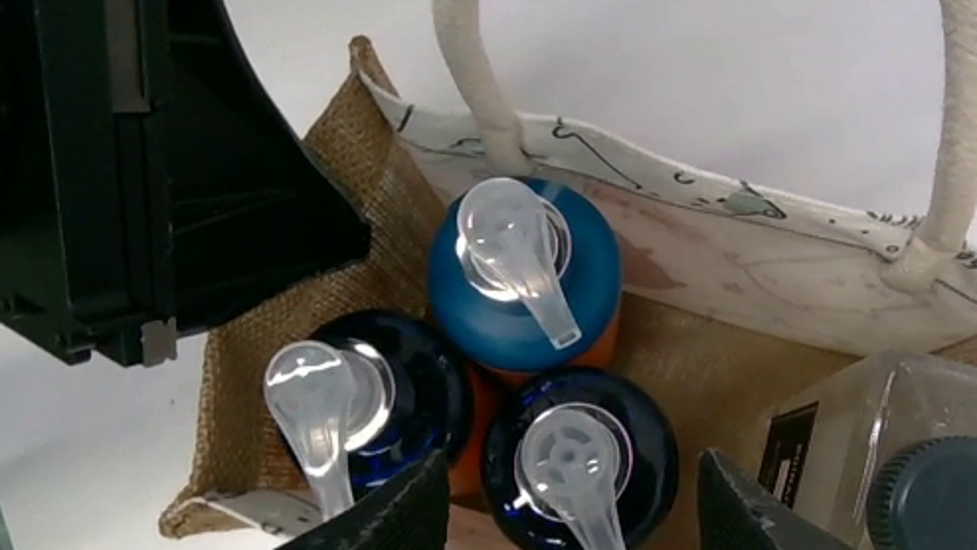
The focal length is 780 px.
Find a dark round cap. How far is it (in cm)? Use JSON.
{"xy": [956, 505], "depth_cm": 16.2}
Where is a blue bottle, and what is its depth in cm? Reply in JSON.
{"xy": [525, 254], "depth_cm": 17.0}
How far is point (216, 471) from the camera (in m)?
0.195
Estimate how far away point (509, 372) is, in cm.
22.2
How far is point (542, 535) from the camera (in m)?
0.193
